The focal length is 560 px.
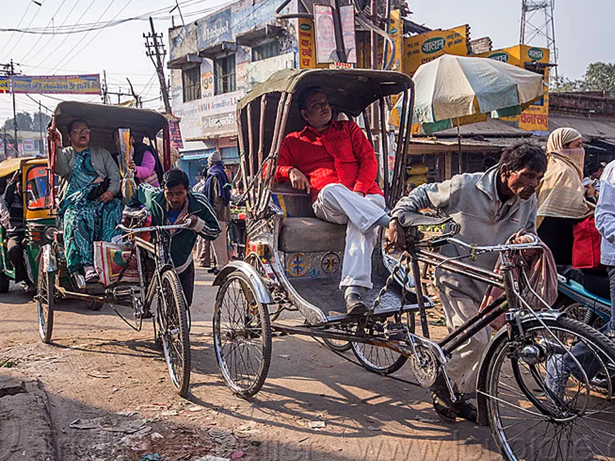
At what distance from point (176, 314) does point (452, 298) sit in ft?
6.37

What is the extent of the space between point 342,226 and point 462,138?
39.4ft

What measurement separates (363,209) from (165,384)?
203 centimetres

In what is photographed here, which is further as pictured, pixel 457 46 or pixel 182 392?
pixel 457 46

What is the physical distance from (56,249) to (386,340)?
3810 millimetres

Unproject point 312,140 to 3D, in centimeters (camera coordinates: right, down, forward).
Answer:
(4, -75, 458)

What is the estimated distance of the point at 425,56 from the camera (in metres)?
15.8

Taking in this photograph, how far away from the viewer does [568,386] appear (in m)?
2.80

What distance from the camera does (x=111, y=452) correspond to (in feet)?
10.4

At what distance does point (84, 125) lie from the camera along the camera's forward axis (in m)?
5.74

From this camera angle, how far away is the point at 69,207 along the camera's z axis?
17.9 ft

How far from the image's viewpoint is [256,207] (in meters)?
4.40

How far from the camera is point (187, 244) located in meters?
4.81

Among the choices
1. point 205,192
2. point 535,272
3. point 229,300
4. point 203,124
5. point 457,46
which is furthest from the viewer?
point 203,124

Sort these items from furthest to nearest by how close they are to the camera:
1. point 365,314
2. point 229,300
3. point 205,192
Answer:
1. point 205,192
2. point 229,300
3. point 365,314

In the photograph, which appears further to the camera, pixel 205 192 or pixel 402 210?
pixel 205 192

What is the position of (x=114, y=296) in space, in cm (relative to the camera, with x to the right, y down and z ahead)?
(-173, 59, 500)

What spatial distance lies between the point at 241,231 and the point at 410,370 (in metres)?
3.40

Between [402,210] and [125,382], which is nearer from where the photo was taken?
[402,210]

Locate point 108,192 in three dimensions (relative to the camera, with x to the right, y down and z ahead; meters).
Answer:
(-1.98, -0.38, 5.56)

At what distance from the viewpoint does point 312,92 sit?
4.55 metres

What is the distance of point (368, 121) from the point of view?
215 inches

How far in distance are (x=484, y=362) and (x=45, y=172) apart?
6153 mm
